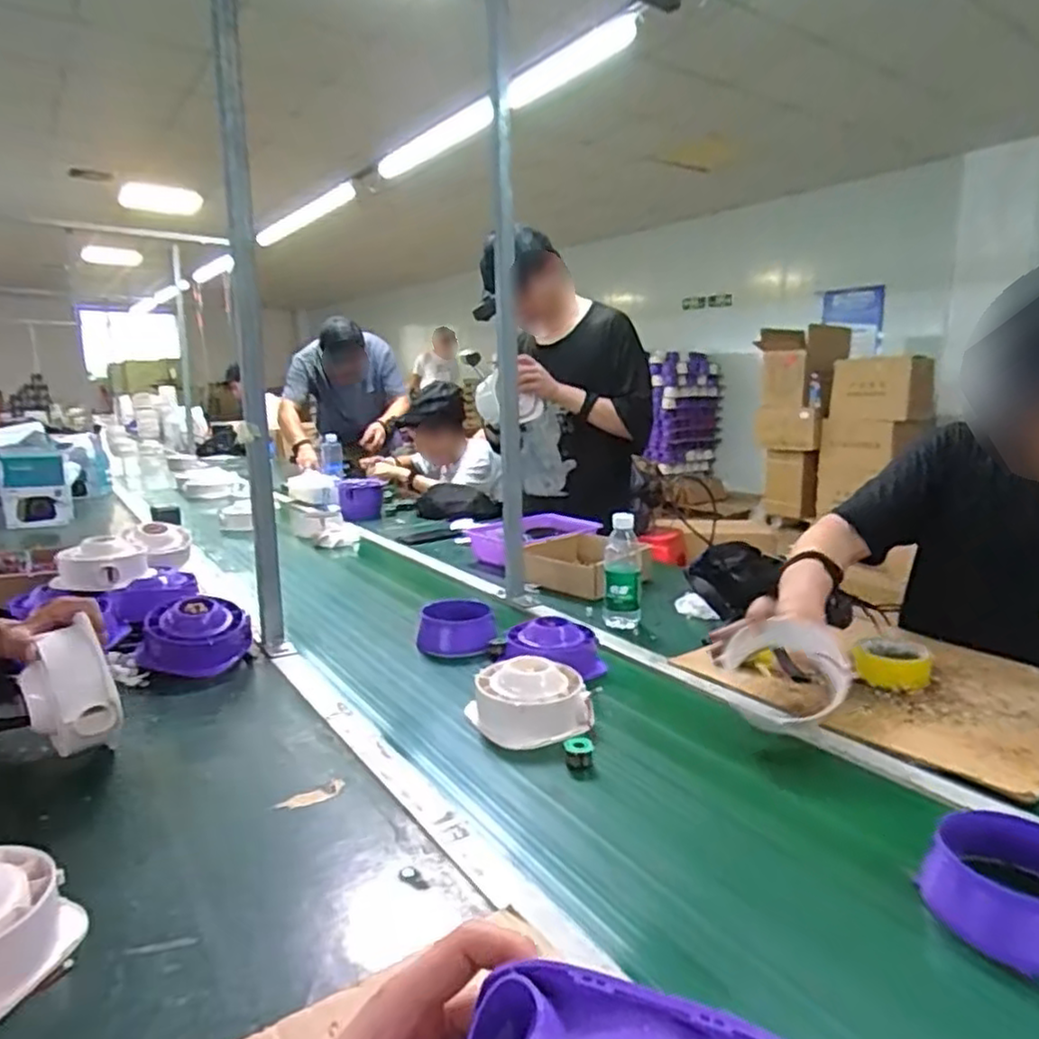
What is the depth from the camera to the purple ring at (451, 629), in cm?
114.0
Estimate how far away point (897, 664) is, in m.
0.968
